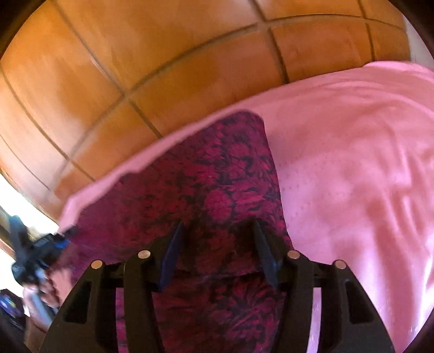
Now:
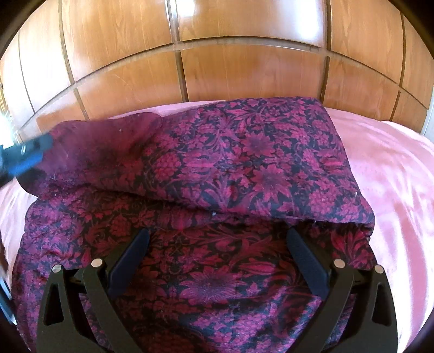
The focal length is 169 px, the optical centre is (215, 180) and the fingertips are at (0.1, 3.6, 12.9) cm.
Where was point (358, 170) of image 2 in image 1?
[310, 172]
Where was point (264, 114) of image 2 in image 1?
[181, 160]
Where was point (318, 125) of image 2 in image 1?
[235, 152]
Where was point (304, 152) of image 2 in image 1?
[207, 197]
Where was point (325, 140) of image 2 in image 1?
[241, 169]
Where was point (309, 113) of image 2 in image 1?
[226, 138]
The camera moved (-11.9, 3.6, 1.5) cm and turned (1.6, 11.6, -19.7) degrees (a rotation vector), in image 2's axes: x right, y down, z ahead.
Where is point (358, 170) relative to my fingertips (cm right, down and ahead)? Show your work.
Same point in image 1: (310, 172)
Lens distortion: too large to triangulate
Depth ≈ 15.1 cm
Right of the camera ≈ 17.8 cm
Down from the camera ≈ -1.2 cm
From the fingertips = (right, down, depth) - fingertips = (17.8, -1.2, 15.1) - (0.1, 3.6, 12.9) = (17.7, -4.8, 2.2) cm
Is that point where the fingertips would close? no
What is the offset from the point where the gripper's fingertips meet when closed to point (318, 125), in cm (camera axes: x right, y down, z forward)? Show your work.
Same point in image 1: (235, 152)
Lens distortion: too large to triangulate
Depth ≈ 13.9 cm
Right of the camera ≈ 10.3 cm
Down from the camera ≈ -5.4 cm
From the fingertips = (right, down, depth) - fingertips = (10.3, -5.4, 13.9) - (0.1, 3.6, 12.9) = (10.2, -9.0, 1.0) cm
Is that point where the fingertips would close? no
